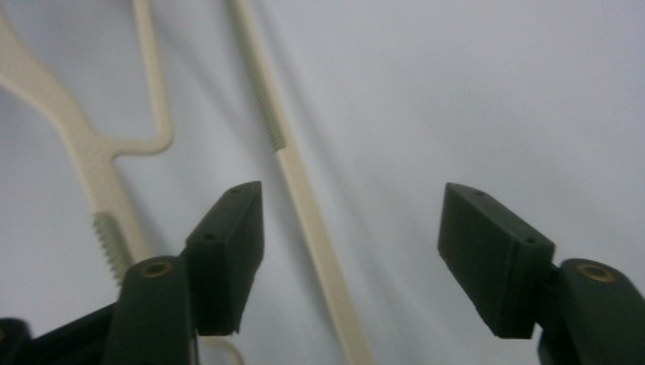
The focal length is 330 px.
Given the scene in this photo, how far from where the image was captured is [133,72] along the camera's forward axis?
0.684ft

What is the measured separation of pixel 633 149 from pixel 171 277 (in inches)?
9.07

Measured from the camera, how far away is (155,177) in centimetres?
19.0

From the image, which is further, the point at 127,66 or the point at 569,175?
the point at 127,66

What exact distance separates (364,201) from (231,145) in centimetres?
8.2

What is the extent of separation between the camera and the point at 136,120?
19.9cm

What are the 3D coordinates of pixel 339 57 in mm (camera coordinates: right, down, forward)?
(11, -77, 202)

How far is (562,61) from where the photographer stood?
19.3cm

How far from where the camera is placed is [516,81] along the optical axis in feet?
0.627

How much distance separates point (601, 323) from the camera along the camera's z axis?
2.09 inches

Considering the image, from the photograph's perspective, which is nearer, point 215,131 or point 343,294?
point 343,294

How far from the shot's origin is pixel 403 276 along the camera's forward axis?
0.169 metres

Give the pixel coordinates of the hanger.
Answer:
(305,221)

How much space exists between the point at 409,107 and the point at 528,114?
66mm

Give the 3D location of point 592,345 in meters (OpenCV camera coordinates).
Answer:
(0.041, 0.025, 0.050)

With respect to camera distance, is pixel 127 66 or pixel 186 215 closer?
pixel 186 215

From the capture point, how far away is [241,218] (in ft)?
0.265

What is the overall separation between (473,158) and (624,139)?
0.082 m
